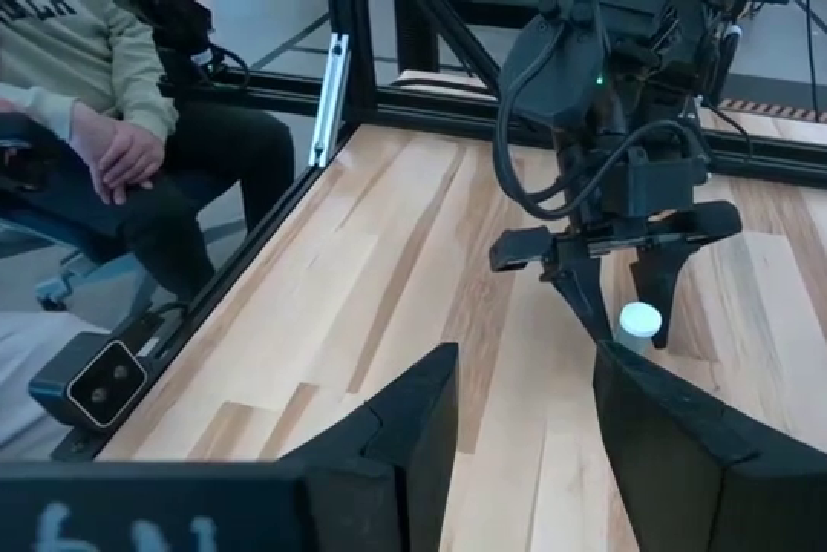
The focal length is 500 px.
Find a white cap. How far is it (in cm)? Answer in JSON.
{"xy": [640, 321], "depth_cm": 33.6}
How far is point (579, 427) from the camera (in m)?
0.342
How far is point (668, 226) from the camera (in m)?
0.372
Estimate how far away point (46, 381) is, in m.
0.286
